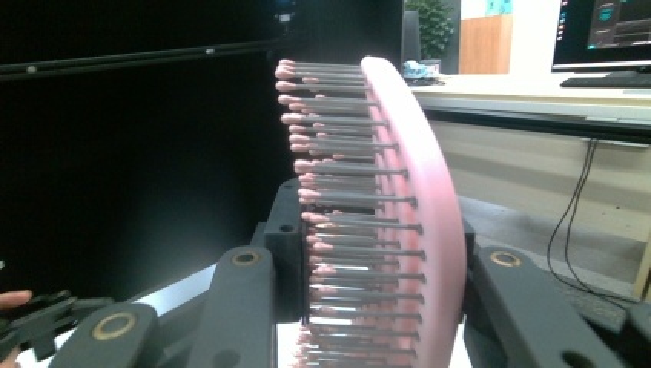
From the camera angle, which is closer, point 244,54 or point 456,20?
point 244,54

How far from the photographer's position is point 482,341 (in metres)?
0.069

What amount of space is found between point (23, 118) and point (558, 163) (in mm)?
1768

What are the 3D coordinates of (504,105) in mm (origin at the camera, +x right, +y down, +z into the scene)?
(617, -269, 1141)

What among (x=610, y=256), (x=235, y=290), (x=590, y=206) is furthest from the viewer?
(x=610, y=256)

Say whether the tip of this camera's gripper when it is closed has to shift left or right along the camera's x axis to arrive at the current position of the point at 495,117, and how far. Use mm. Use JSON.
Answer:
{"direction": "right", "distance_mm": 506}

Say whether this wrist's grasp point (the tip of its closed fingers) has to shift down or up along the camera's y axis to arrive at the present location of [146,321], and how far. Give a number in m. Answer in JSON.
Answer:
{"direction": "down", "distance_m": 0.017}

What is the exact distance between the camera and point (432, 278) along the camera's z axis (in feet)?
0.225

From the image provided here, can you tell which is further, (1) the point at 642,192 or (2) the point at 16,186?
(1) the point at 642,192

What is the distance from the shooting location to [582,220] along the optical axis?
124.4 centimetres

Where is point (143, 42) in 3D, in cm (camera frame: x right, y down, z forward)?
(-61.2, -47.7, 111.8)

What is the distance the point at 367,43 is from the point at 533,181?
2.831 feet

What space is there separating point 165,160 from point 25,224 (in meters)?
0.450

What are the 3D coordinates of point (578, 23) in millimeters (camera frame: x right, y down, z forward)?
(1033, -652, 1351)

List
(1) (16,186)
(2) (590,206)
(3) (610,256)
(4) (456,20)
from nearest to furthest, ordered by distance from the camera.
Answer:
1. (1) (16,186)
2. (2) (590,206)
3. (3) (610,256)
4. (4) (456,20)

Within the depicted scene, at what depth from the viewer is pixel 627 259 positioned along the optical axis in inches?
51.08

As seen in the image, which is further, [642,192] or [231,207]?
[231,207]

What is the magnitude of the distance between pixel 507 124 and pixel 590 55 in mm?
749

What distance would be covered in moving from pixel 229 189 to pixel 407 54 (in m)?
1.319

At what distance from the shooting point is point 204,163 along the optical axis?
1.361 meters

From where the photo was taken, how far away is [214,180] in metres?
1.405

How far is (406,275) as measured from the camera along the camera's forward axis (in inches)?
2.80

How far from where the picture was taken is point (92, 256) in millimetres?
1161

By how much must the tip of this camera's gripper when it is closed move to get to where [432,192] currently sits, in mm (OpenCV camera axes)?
(13, -5, -45)

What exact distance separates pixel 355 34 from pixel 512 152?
0.797 meters

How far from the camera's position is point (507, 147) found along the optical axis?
4.459ft

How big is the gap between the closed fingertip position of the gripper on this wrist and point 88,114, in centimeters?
123.9
